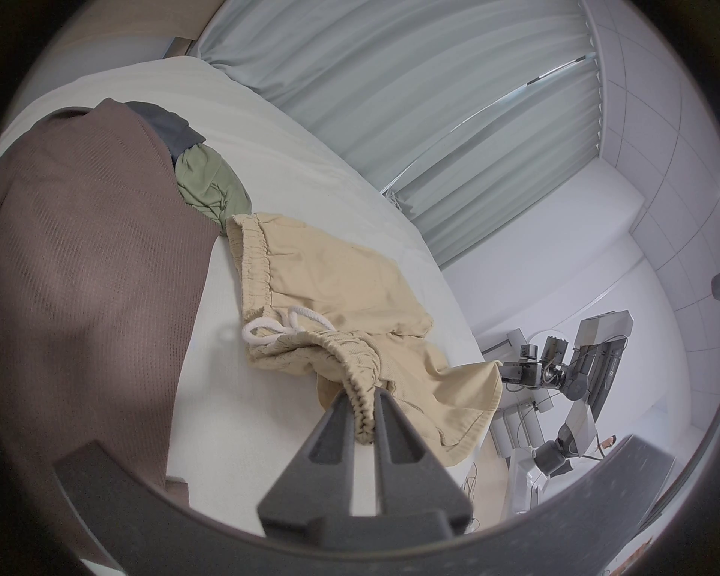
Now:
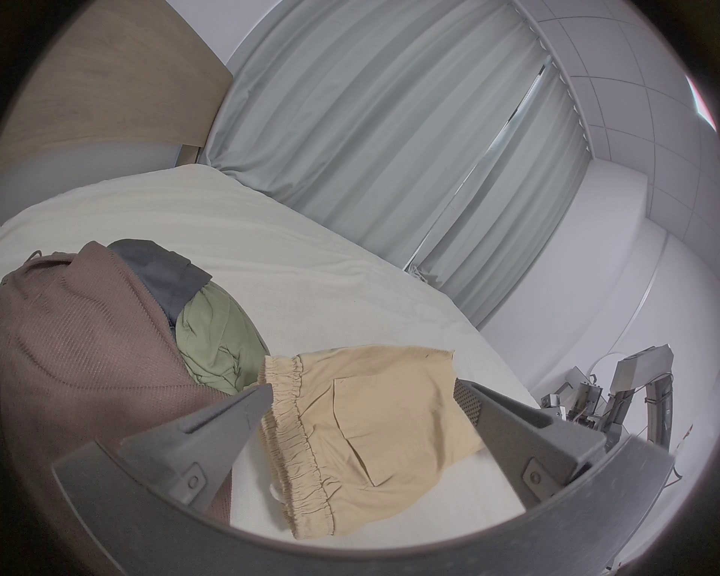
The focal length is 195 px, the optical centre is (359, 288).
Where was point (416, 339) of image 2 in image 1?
[379, 243]
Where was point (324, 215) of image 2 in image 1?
[311, 120]
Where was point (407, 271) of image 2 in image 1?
[384, 195]
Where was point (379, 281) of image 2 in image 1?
[355, 190]
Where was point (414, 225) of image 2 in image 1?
[401, 151]
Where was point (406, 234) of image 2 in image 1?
[391, 158]
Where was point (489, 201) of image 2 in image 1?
[482, 149]
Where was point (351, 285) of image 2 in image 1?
[327, 184]
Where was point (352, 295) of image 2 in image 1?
[327, 191]
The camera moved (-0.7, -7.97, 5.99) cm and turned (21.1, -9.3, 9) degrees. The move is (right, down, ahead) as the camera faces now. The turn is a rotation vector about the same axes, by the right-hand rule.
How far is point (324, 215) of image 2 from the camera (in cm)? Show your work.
Same point in image 1: (311, 120)
Lens distortion: too large to triangulate
Estimated depth ≈ 107.4 cm
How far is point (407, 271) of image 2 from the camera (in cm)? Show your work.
Same point in image 1: (384, 195)
Lens distortion: small
With the camera's turn undone = (384, 195) rotated by (-21.1, 9.3, -9) degrees = (405, 267)
Disparity in y = 267 − 271 = -4 px, too small to triangulate
Estimated depth ≈ 143.0 cm
